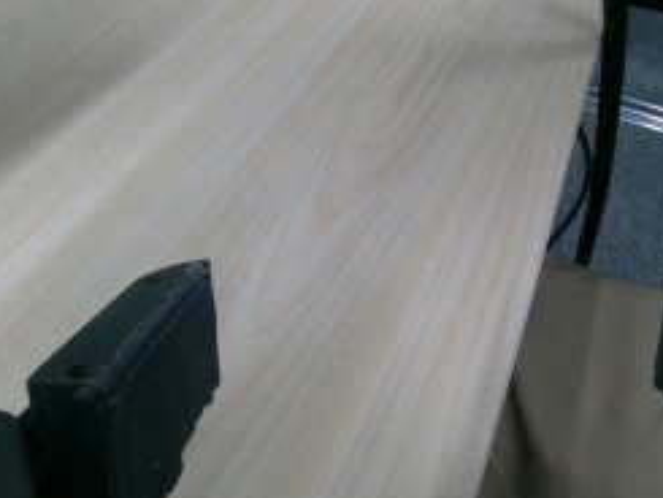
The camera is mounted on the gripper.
> What distance separates the table at (261,136) from the camera? [centimetres]
21.8
